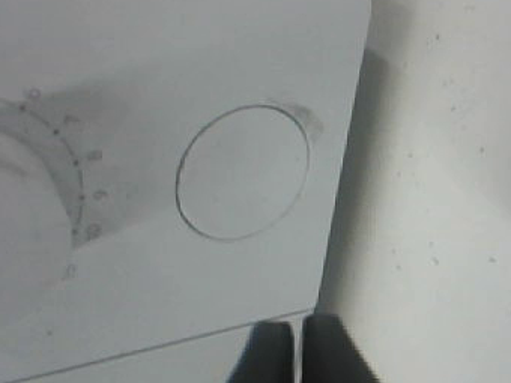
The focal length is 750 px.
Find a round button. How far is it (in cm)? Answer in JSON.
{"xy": [241, 170], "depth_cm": 17.5}
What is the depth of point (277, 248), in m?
0.19
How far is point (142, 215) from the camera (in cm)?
16.7
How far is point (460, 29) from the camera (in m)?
0.17
